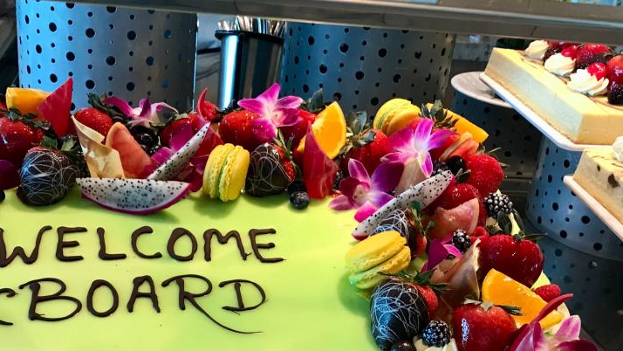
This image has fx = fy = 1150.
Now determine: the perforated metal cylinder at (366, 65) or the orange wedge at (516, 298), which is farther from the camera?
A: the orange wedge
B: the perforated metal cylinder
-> B: the perforated metal cylinder
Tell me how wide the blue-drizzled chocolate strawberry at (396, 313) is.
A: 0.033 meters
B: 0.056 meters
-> A: 0.033 meters
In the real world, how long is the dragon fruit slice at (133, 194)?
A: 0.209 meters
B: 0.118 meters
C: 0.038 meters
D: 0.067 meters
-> D: 0.067 meters
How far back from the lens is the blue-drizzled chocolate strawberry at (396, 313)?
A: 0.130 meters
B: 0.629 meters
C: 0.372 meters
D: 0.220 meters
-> B: 0.629 meters
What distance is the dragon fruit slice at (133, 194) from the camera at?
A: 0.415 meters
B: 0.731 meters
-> B: 0.731 meters
